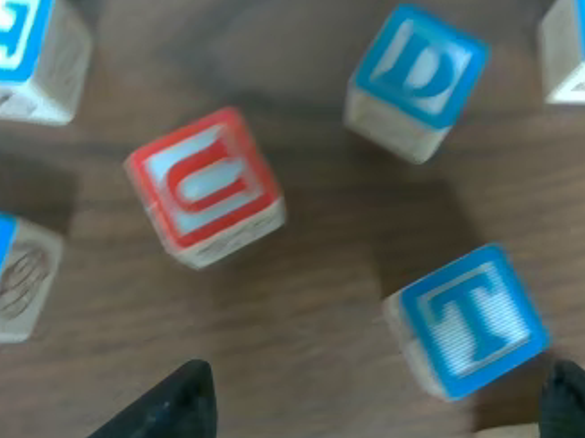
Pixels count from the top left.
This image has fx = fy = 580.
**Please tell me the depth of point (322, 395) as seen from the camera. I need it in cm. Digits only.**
16.6

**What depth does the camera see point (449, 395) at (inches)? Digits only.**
5.4

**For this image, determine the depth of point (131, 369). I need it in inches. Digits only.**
6.7

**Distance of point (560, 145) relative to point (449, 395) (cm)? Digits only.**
9.2

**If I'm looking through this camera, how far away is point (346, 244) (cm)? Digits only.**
17.5

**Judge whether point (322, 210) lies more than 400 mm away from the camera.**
no

